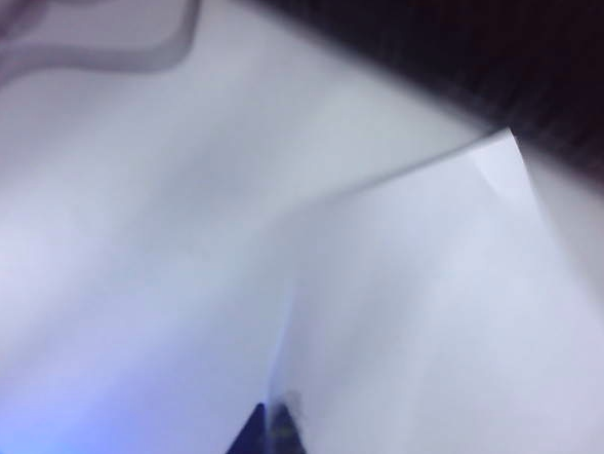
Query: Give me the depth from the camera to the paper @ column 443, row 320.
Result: About 279 millimetres.
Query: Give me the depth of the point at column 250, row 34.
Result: About 334 millimetres.
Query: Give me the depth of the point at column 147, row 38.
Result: About 331 millimetres.
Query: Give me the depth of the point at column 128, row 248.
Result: About 288 millimetres.
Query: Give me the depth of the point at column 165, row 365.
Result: About 270 millimetres.
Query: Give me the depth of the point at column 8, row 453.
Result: About 256 millimetres.
